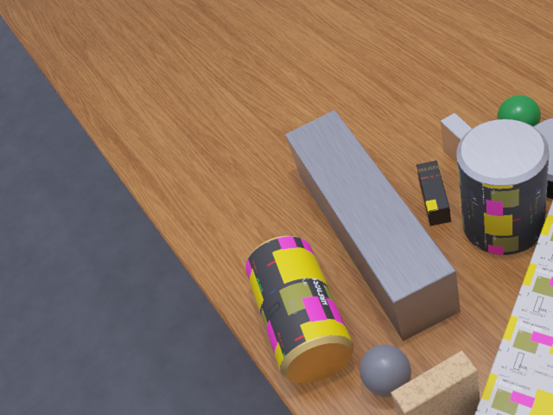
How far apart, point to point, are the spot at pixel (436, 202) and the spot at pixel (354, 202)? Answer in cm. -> ~9 cm
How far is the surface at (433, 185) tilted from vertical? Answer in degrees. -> ~90°
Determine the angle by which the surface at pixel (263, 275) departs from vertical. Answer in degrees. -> ~60°
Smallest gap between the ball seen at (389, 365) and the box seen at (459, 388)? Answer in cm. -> ~2 cm
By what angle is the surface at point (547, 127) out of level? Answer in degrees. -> ~0°
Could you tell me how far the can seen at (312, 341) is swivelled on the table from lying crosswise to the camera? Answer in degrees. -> ~73°
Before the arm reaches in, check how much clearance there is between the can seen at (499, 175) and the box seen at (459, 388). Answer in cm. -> ~14 cm
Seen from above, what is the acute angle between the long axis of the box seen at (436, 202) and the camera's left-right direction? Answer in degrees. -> ~87°
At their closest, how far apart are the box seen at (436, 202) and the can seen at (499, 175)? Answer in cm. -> ~1 cm
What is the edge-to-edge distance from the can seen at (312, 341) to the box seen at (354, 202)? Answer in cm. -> ~3 cm
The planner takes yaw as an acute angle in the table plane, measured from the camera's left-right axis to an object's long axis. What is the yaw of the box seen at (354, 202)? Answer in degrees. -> ~68°
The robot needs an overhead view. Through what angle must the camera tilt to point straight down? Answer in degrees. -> ~41°
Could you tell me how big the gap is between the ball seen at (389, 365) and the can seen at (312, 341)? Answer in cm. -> ~1 cm
